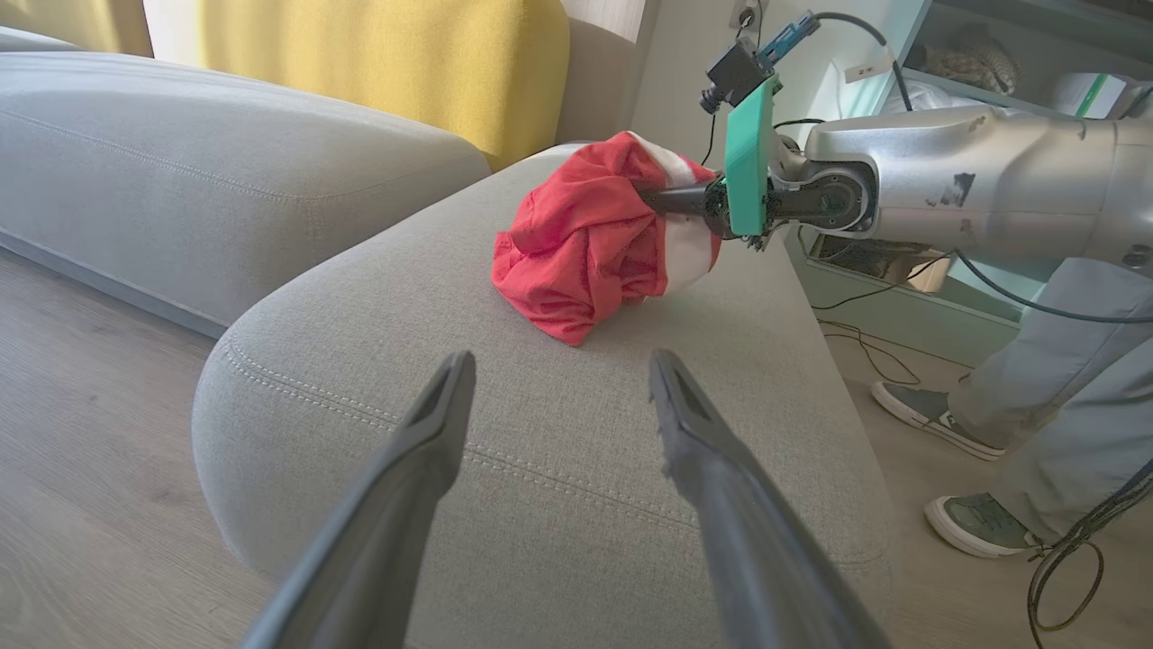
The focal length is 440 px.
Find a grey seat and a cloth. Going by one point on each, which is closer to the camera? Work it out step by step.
Grey seat: pixel (566, 560), depth ~ 26.9 cm
Cloth: pixel (590, 253), depth ~ 31.6 cm
Depths: 26.9 < 31.6
Closer: grey seat
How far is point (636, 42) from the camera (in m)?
1.218
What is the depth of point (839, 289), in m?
1.359
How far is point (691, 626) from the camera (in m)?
0.266
